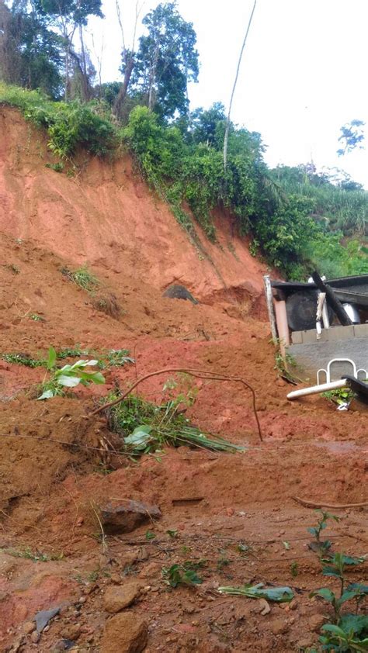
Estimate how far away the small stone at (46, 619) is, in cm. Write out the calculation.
Endpoints: (59, 607), (37, 631)
Physical size ≈ 13.7 cm
Apparent size = sqrt((59 - 37)^2 + (631 - 607)^2) = 33 px
Focal length ≈ 610 px
Distance = focal length * physical size / apparent size = 610 * 13.7 / 33 = 253.2 cm
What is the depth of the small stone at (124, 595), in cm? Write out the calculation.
Endpoints: (102, 596), (139, 596)
Physical size ≈ 15.7 cm
Apparent size = 139 - 102 = 37 px
Distance = focal length * physical size / apparent size = 610 * 15.7 / 37 = 258.8 cm
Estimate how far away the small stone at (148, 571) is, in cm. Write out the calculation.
Endpoints: (139, 577), (160, 565)
Physical size ≈ 11.9 cm
Apparent size = sqrt((160 - 139)^2 + (577 - 565)^2) = 24 px
Distance = focal length * physical size / apparent size = 610 * 11.9 / 24 = 302.5 cm
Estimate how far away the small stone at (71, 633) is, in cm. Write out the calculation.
Endpoints: (62, 632), (81, 632)
Physical size ≈ 7.4 cm
Apparent size = 81 - 62 = 19 px
Distance = focal length * physical size / apparent size = 610 * 7.4 / 19 = 237.6 cm
